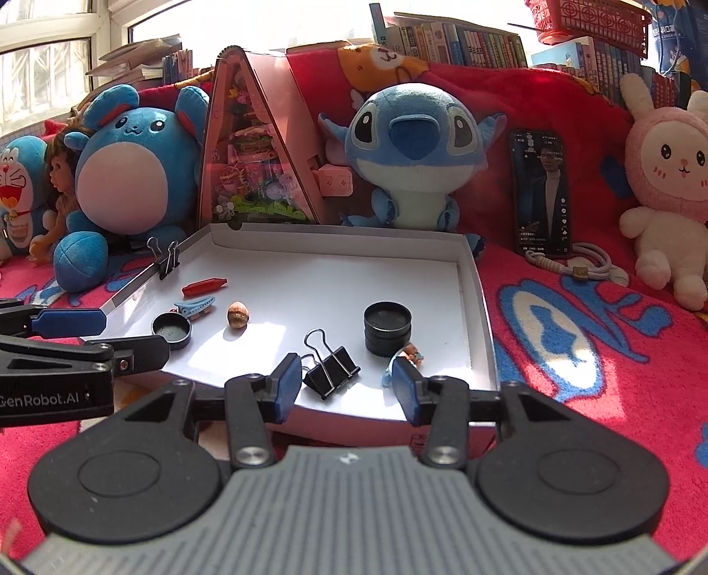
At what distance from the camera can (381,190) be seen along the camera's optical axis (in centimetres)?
35.3

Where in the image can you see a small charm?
(411,354)

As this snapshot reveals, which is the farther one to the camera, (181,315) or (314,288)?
(314,288)

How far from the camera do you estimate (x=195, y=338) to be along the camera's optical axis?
0.244 meters

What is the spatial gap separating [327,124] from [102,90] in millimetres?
430

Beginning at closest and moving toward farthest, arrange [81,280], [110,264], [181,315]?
[181,315] < [81,280] < [110,264]

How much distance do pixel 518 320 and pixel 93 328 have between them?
0.319 metres

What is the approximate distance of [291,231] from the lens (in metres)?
0.359

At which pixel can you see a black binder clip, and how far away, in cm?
(332, 370), 20.5 cm

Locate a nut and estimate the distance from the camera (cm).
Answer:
(237, 314), 25.0 cm

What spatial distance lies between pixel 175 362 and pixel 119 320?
7.8 cm

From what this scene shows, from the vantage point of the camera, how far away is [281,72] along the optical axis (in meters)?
0.333

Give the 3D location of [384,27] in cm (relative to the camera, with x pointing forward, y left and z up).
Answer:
(36.5, -5.0, 36.0)

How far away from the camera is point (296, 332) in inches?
9.92

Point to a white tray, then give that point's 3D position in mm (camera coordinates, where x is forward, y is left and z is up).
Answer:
[336, 239], at (350, 14, 45)

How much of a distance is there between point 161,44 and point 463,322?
0.629 m

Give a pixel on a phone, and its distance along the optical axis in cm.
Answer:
(542,189), 35.0 cm

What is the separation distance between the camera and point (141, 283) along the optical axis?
0.895 ft

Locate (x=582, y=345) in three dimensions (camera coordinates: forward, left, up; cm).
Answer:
(21.6, -18.9, -5.3)

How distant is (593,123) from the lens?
312 millimetres

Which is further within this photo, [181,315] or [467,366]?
[181,315]

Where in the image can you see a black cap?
[171,331]

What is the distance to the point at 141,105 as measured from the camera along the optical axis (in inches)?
13.90
